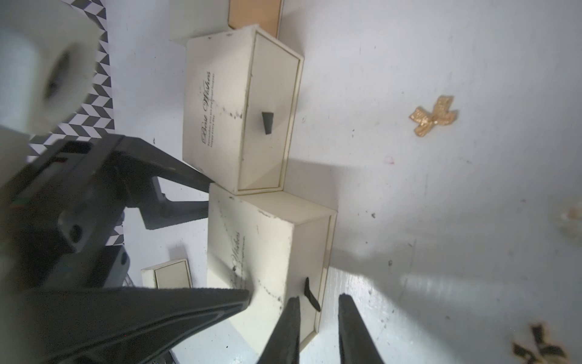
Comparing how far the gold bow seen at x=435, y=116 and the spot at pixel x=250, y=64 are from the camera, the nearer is the gold bow seen at x=435, y=116.
